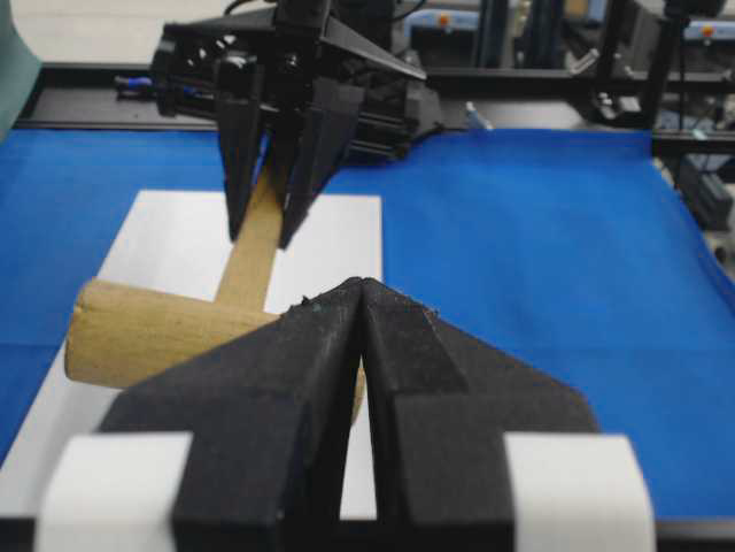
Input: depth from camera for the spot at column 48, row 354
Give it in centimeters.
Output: It's about 50.2 cm away.
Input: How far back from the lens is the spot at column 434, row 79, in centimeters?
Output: The depth is 90.1 cm.
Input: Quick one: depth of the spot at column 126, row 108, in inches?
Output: Estimated at 33.5 in.
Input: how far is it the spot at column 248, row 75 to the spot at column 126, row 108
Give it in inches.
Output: approx 21.5 in
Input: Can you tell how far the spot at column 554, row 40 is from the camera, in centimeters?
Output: Maybe 187.3 cm.
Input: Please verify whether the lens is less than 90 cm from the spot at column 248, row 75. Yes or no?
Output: yes
